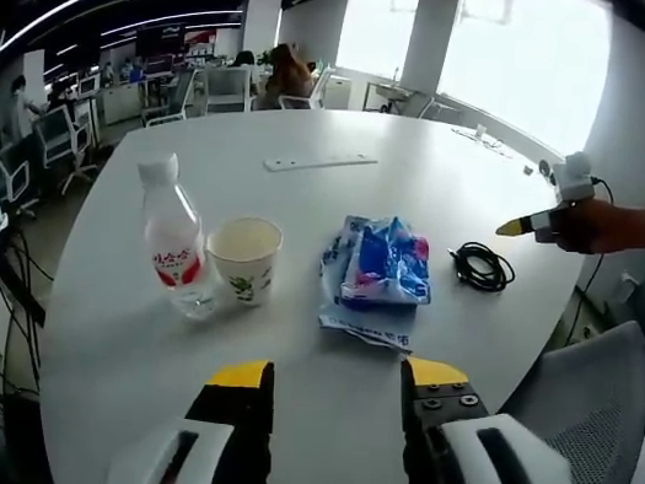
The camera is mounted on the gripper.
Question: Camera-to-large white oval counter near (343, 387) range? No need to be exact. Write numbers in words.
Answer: two hundred sixteen millimetres

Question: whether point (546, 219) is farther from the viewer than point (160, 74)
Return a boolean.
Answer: false

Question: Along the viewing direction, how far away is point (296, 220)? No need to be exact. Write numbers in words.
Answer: four hundred six millimetres

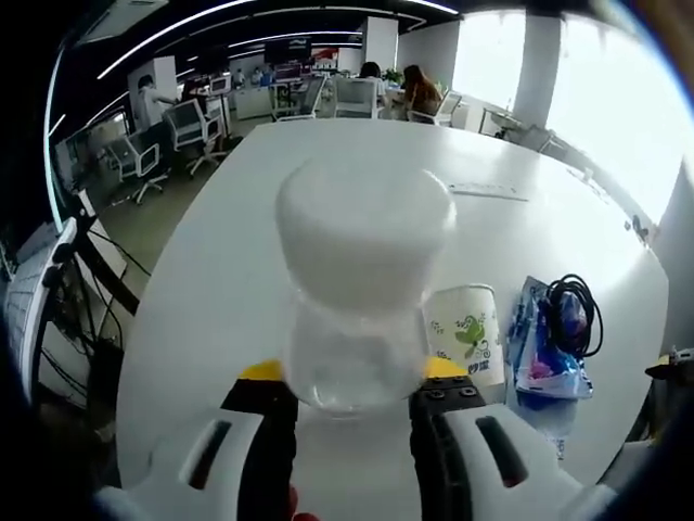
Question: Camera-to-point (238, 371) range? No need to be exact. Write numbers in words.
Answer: one hundred sixty-three millimetres

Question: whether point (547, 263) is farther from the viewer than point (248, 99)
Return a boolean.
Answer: false

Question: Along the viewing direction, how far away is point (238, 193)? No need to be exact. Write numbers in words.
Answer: three hundred fifty-nine millimetres

